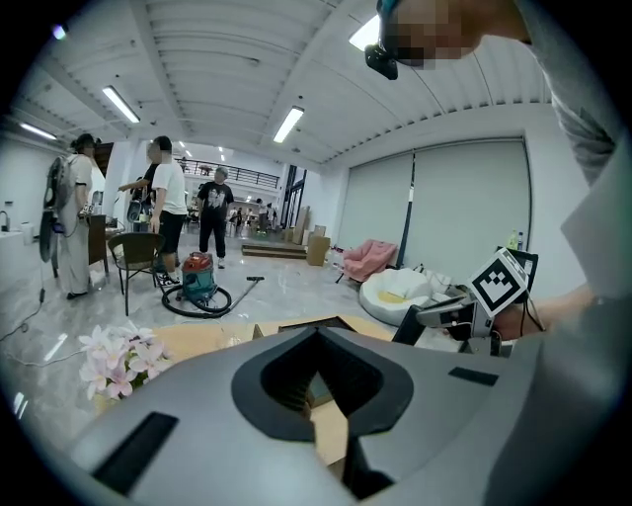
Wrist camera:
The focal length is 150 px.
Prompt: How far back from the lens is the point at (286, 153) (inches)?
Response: It's roughly 142 in from the lens.

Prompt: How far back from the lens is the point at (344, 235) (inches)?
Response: It's roughly 142 in from the lens.

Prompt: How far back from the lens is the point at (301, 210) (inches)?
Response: It's roughly 187 in from the lens.

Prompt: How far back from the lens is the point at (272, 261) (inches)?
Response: It's roughly 127 in from the lens.

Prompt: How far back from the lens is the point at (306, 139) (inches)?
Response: It's roughly 115 in from the lens.

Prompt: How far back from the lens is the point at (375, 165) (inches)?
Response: It's roughly 110 in from the lens.

